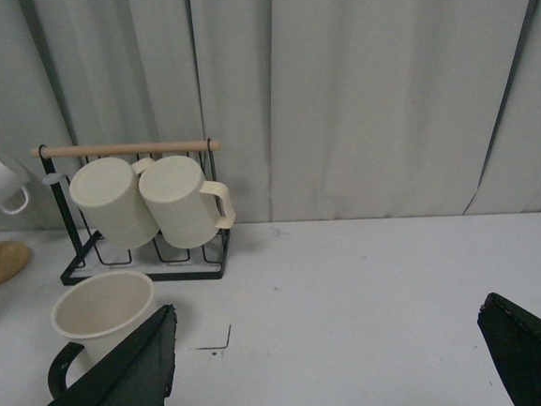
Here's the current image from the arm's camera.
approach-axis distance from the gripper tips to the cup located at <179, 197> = 30.0 centimeters
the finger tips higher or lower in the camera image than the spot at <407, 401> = higher
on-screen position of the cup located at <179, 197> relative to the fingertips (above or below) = above
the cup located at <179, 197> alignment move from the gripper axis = 12.4 centimeters to the left and 11.5 centimeters down
